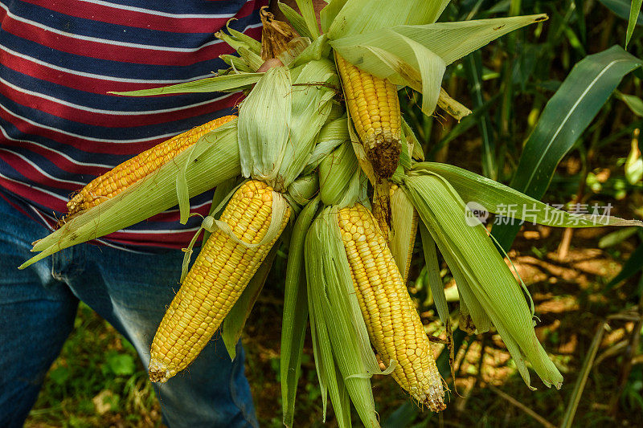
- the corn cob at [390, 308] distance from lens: 0.530 metres.
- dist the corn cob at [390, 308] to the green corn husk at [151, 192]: 0.210 metres.
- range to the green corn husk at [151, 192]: 0.525 metres.
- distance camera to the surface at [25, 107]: 0.620 metres.
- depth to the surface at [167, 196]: 0.530 metres.
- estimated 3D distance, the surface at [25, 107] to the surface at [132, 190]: 0.178 metres.
